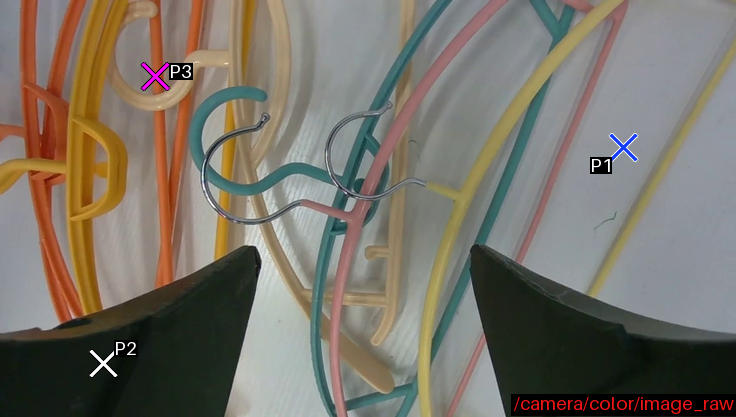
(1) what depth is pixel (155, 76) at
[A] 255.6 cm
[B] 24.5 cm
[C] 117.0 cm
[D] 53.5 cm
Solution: B
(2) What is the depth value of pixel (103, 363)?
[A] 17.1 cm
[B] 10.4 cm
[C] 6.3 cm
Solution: C
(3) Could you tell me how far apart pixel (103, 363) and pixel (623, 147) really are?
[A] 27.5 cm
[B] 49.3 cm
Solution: A
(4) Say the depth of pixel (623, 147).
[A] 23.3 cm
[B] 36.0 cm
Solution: A
